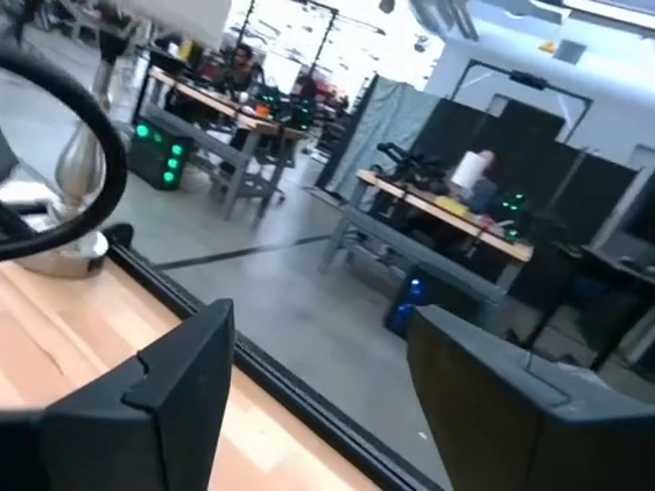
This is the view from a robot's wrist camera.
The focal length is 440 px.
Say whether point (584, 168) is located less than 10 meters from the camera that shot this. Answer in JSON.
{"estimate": true}

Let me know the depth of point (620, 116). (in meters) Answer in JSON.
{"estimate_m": 4.75}

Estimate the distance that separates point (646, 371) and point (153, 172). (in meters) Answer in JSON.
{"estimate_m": 4.86}

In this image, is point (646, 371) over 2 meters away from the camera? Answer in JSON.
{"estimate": true}

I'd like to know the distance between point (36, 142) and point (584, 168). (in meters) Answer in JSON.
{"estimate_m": 5.09}

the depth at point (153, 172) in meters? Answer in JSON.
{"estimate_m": 3.52}

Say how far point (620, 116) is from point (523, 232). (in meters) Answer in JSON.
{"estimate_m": 2.43}

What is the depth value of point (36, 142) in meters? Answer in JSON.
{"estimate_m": 3.15}

